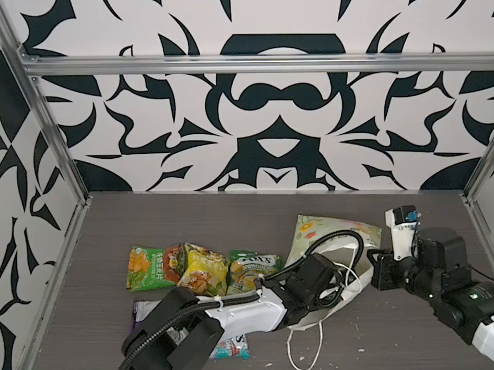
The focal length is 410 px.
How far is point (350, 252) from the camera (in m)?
0.790
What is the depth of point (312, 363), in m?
0.834
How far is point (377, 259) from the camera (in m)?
0.706
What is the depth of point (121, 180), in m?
1.251
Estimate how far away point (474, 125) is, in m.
1.106
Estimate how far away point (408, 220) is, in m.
0.697
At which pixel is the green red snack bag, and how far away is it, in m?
(149, 268), 1.021 m
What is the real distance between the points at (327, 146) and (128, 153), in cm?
56.3
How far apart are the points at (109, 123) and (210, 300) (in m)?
0.736
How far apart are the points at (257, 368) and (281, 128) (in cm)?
62.1
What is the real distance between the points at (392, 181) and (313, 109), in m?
0.362
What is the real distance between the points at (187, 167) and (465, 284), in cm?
84.8
